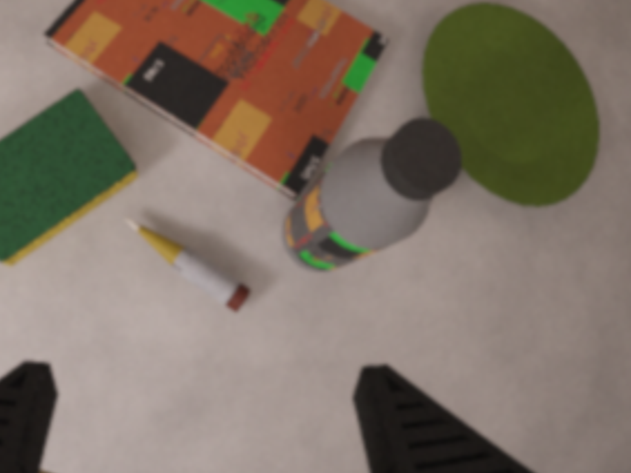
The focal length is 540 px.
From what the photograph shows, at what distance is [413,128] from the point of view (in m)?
0.205

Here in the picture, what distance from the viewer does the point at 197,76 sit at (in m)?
0.346

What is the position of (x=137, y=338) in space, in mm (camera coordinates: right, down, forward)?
(-107, 65, 321)

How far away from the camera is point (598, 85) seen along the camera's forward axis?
1.490 feet

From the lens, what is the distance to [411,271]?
1.225 feet

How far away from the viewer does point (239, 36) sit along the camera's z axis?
0.359 meters

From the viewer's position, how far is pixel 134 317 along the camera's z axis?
32.2 centimetres

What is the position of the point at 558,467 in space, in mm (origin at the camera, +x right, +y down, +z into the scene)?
(195, 184, 378)

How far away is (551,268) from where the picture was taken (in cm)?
40.3

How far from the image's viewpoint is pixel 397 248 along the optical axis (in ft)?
1.226
